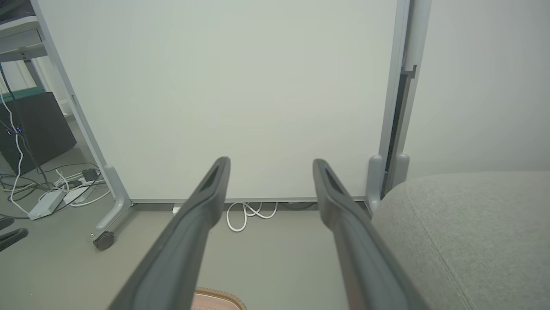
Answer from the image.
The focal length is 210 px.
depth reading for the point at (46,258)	69 centimetres
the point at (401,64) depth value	53 centimetres
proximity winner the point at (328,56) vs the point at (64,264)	The point at (328,56)
